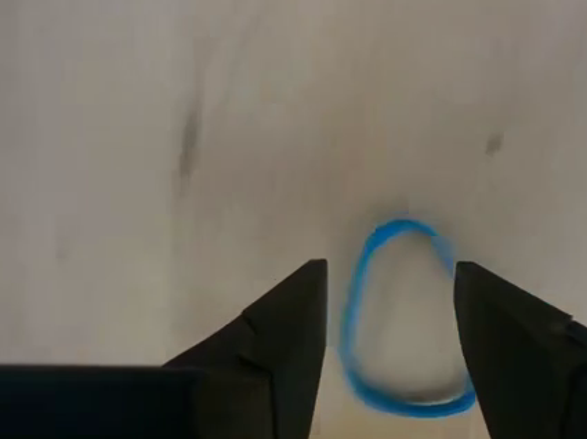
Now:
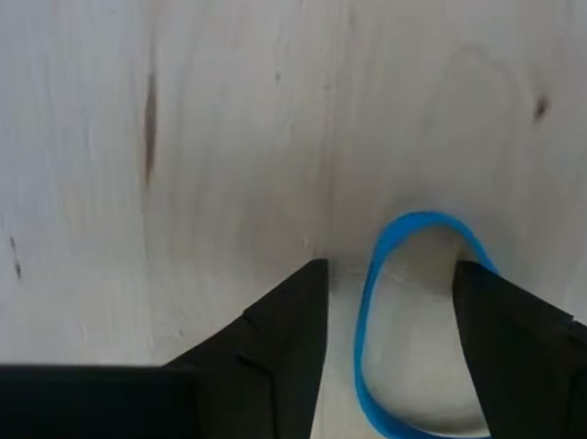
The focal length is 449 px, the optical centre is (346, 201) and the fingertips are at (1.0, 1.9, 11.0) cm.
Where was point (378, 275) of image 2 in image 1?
[364, 270]
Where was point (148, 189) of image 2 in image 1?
[182, 189]
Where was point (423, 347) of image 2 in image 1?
[398, 330]
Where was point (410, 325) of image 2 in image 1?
[390, 312]
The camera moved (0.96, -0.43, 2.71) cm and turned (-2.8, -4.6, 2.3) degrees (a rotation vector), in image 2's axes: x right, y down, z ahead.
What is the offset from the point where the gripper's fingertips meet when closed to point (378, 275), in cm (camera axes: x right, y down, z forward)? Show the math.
Match in image 1: (364, 270)
Lens distortion: small
With the camera's turn undone = (364, 270) rotated by (2.8, 4.6, -2.3) degrees = (402, 247)
Parallax in y = 247 - 275 = -28 px
Pixels from centre = 247 - 201 = 46 px
Depth = (focal length · move down - pixels from centre · move ahead) / parallax = (449 · (-0.43) - 46 · 2.71) / (-28) = (-193.07 - 124.66) / (-28) = -317.73 / (-28) = 11.3 cm
Right of the camera = (x - centre x) · depth / focal length = (378 - 346) · 11.3 / 449 = 0.8 cm
Down from the camera = (y - centre y) · depth / focal length = (275 - 201) · 11.3 / 449 = 1.9 cm
Offset = (right, down, depth) - fingertips = (0.8, 1.9, 11.3) - (1.0, 1.9, 11.0) = (-0.2, 0.0, 0.3) cm
Would the fingertips close on that exact spot? yes
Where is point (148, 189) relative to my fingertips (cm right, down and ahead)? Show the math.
Match in image 1: (182, 189)
Lens distortion: small
With the camera's turn undone = (182, 189) rotated by (2.8, 4.6, -2.3) degrees = (221, 173)
Parallax in x = 221 - 148 = 73 px
Pixels from centre = 221 - 346 = -125 px
Depth = (focal length · move right - pixels from centre · move ahead) / parallax = (449 · 0.96 - (-125) · 2.71) / 73 = (431.04 - (-338.75)) / 73 = 769.79 / 73 = 10.5 cm
Right of the camera = (x - centre x) · depth / focal length = (148 - 346) · 10.5 / 449 = -4.6 cm
Down from the camera = (y - centre y) · depth / focal length = (189 - 201) · 10.5 / 449 = -0.3 cm
Offset = (right, down, depth) - fingertips = (-4.6, -0.3, 10.5) - (1.0, 1.9, 11.0) = (-5.6, -2.2, -0.5) cm
Would the fingertips close on that exact spot? no
